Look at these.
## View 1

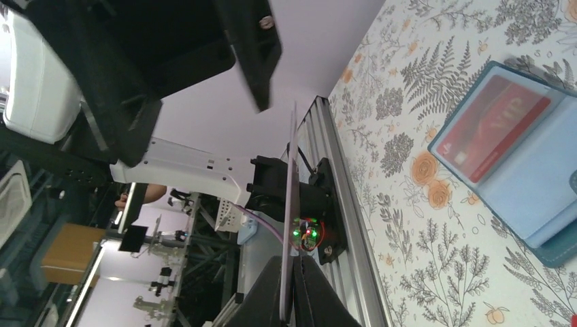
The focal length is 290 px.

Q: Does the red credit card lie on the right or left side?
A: right
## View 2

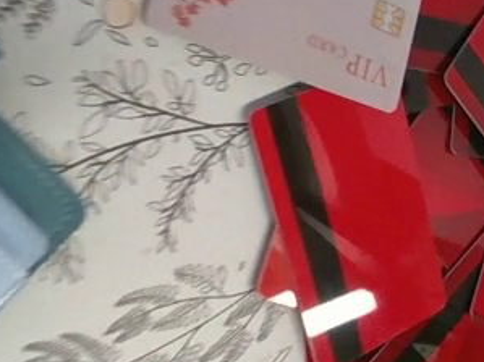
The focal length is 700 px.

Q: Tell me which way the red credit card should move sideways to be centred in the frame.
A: left
